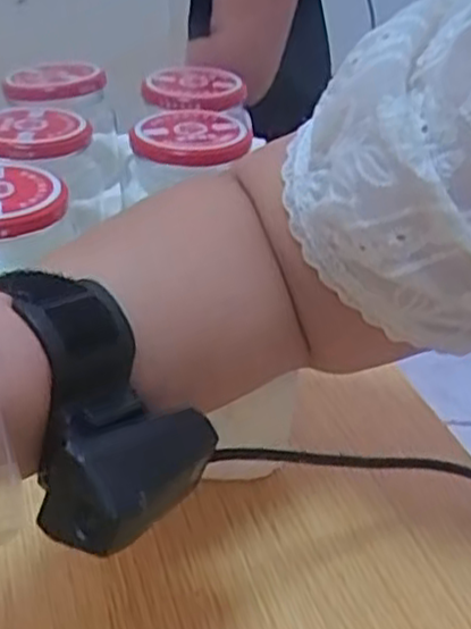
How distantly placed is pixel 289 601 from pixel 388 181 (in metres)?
0.191

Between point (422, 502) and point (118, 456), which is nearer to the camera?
point (118, 456)

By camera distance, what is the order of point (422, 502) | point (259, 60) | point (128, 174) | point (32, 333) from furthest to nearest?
point (259, 60), point (128, 174), point (422, 502), point (32, 333)

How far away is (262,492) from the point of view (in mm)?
398

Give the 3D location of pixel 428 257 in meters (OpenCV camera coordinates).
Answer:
(0.070, -0.021, 0.296)

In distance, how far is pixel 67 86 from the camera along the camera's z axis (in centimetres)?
52.2

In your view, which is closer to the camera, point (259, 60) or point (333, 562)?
point (333, 562)

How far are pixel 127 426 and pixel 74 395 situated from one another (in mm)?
22

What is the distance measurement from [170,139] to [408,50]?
0.609ft

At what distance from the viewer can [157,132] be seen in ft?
1.509

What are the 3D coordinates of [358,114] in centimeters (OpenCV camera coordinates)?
(4.4, -7.2, 29.4)

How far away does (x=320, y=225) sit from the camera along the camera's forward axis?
0.315m

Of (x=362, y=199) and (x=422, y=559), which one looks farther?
(x=422, y=559)

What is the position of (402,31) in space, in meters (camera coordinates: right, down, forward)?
(0.062, -0.105, 0.306)

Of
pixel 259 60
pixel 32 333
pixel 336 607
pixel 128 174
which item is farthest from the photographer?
pixel 259 60

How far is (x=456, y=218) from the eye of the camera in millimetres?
283

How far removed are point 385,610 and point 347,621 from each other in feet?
0.068

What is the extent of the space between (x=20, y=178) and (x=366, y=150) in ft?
0.624

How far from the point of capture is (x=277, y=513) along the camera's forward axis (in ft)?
1.284

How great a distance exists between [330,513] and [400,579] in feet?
0.148

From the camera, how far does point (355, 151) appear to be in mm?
294

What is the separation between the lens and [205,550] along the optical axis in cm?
36.5

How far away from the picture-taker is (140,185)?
20.59 inches
